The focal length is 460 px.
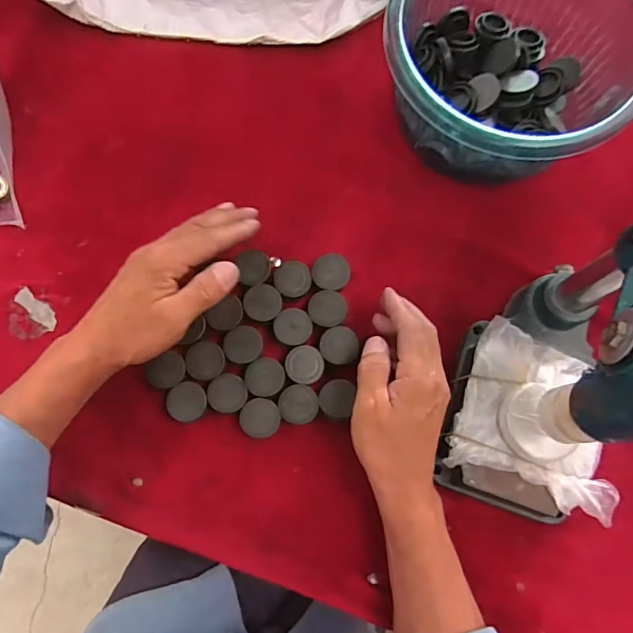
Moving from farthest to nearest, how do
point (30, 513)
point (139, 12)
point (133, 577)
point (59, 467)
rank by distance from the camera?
point (139, 12) > point (133, 577) > point (59, 467) > point (30, 513)

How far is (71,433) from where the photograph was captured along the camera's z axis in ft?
1.113

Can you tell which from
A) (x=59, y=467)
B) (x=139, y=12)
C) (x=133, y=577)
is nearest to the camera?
(x=59, y=467)

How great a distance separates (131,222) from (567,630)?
506mm

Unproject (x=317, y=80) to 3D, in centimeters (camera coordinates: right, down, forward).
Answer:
(-0.3, -21.9, 47.6)

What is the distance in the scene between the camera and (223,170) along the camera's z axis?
447 millimetres

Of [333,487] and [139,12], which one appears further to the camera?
[139,12]

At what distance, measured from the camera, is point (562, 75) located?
1.562 ft

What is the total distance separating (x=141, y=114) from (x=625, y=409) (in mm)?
460

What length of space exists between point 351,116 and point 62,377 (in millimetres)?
350

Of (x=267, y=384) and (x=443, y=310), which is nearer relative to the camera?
(x=267, y=384)

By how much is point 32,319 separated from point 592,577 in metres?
0.518

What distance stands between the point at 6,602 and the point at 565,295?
1195 mm

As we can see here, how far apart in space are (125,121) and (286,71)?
0.162m

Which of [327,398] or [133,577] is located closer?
[327,398]

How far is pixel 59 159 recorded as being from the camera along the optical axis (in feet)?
1.425

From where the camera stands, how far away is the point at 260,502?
0.356m

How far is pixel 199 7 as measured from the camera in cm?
48.7

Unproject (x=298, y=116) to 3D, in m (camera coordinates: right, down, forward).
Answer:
(-0.020, -0.183, 0.465)

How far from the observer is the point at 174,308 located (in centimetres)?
31.4

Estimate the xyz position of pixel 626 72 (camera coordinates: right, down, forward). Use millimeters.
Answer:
(249, -192, 433)

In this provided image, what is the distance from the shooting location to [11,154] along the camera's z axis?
426mm

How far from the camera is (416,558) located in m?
0.301
